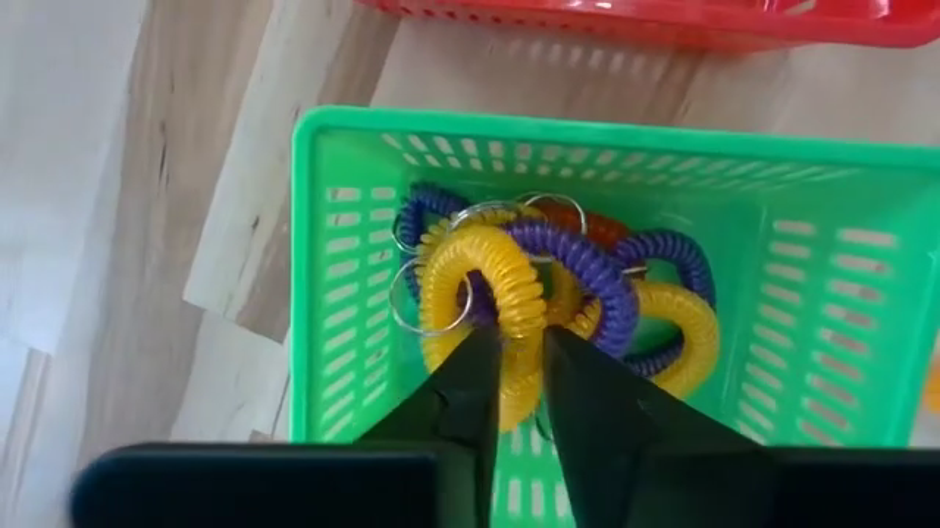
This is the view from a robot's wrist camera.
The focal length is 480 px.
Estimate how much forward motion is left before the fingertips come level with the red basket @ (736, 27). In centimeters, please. Around 1.5 centimeters forward.
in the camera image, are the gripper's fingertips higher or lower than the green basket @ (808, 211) In the camera image, the gripper's fingertips appear lower than the green basket @ (808, 211).
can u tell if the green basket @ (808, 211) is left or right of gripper Pretty sure it's right.
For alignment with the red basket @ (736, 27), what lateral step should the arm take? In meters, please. That's 0.046 meters to the right.
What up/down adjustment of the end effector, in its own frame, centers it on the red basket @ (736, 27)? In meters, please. Move 0.069 meters up.
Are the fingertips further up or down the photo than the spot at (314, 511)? In the photo, the fingertips appear further up.
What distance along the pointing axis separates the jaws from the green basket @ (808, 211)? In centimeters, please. 3.9 centimeters forward.
